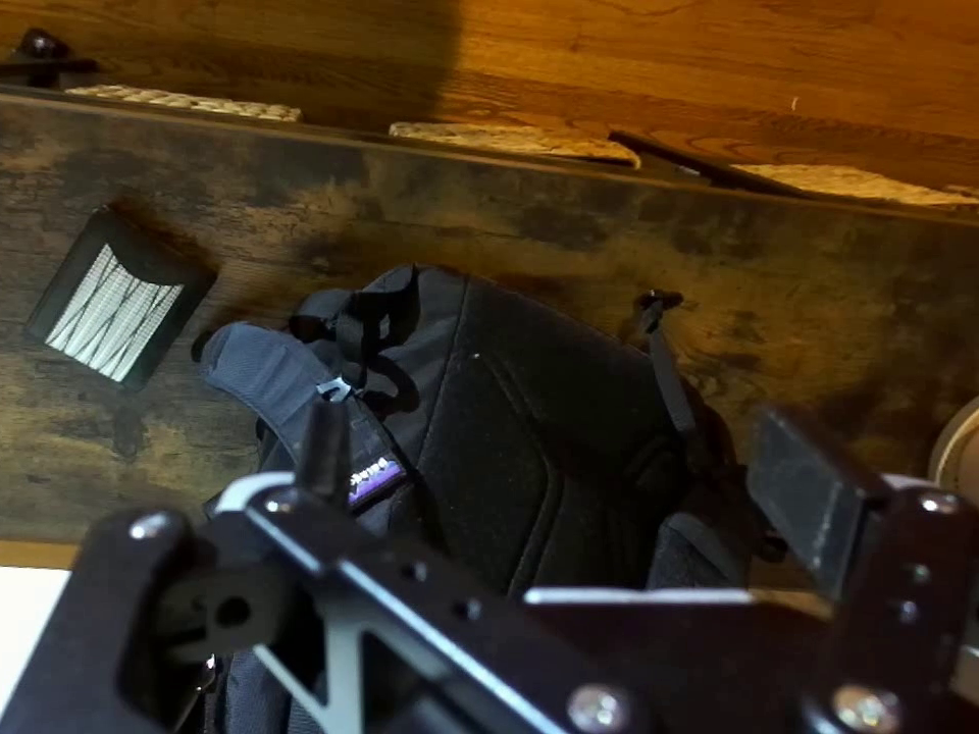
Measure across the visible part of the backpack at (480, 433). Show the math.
True span ≈ 33.9 cm
Edges: (228, 393), (732, 473)
Span in pixels = √((732 - 228)² + (473 - 393)²) = 510 px
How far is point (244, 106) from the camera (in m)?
1.05
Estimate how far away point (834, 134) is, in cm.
133.4
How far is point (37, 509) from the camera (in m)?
0.62
